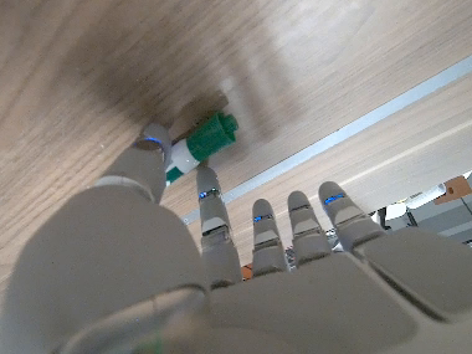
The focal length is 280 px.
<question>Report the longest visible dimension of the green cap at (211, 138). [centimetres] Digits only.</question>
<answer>2.8</answer>
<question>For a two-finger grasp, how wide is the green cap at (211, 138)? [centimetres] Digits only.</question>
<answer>1.5</answer>
